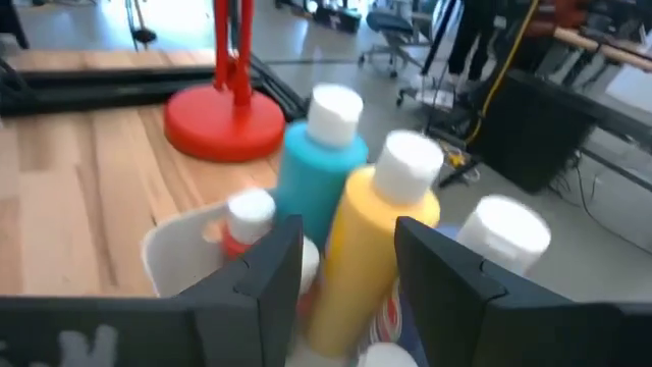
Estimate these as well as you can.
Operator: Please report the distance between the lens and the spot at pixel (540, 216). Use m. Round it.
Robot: 1.92
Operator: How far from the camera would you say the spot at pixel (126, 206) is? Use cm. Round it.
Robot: 30
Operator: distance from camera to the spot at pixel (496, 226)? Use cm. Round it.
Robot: 12
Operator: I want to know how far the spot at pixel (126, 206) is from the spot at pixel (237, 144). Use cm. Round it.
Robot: 13
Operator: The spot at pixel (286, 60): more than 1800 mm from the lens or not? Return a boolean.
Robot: True
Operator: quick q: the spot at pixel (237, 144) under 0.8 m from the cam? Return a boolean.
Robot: True
